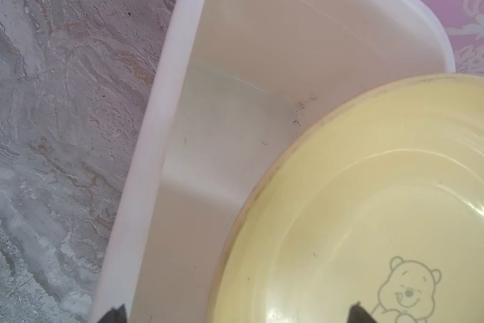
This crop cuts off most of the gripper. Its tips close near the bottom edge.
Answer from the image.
- What's the left/right, up/down, in/out move that gets the jaws onto the white bin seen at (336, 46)?
- right: 97 millimetres, then up: 35 millimetres, then forward: 248 millimetres
- left or right to line up w/ the cream plate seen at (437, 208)?
- right
- fingertips to the cream plate, forward component along the approach axis only?
- 58 millimetres
